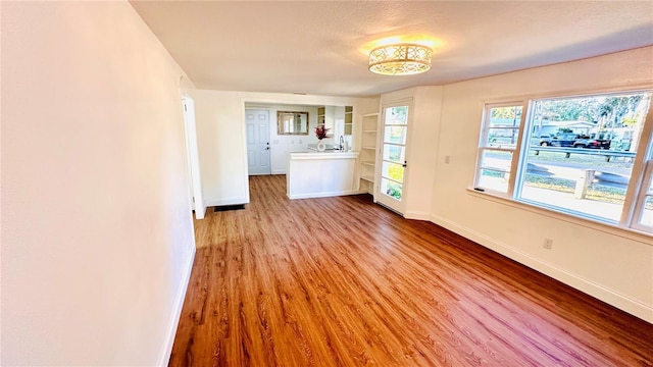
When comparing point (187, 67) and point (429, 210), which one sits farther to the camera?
point (429, 210)

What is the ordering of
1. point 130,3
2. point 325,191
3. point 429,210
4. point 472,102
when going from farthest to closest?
1. point 325,191
2. point 429,210
3. point 472,102
4. point 130,3

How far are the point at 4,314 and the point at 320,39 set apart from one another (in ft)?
6.79

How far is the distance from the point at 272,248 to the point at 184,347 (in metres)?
1.59

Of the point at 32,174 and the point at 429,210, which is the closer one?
the point at 32,174

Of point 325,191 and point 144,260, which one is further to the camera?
point 325,191

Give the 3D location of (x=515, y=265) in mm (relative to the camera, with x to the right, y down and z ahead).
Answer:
(2152, 934, 3047)

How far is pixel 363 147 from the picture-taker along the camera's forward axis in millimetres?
6047

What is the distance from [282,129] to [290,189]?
3062mm

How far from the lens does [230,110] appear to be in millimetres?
4848

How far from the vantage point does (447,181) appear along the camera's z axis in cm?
410

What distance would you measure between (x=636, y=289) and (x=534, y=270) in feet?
2.52

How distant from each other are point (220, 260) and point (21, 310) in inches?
101

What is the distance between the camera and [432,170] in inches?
170

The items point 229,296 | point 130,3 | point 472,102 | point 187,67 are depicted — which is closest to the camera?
point 130,3

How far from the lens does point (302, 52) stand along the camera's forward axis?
2342mm

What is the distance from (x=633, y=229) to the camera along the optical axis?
2236 mm

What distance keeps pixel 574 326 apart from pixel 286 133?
739 cm

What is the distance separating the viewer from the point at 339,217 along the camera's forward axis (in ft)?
15.0

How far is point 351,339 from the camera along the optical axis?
195 cm

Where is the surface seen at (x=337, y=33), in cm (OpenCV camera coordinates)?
(7, -105, 187)

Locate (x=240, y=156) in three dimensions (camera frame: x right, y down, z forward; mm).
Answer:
(-1630, -511, 5066)

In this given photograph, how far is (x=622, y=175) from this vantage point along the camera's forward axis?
7.67 ft
